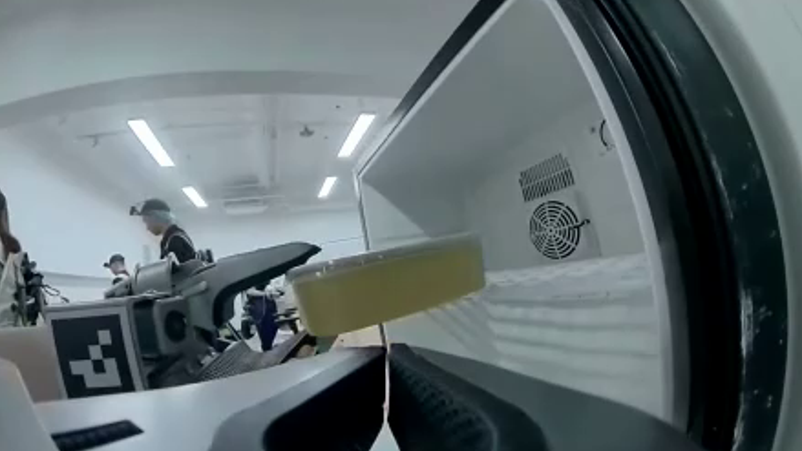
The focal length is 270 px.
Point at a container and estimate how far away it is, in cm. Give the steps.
Position in the image: (388, 283)
Edges: (382, 251), (398, 319)
Size in pixels = √((398 − 382)² + (319 − 251)²) = 70 px
Real size ≈ 4.8 cm
Distance = focal length × real size / size in pixels = 270 × 4.8 / 70 = 18.5 cm
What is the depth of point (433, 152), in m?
0.378
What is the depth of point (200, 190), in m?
4.030
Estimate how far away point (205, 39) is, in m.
1.261
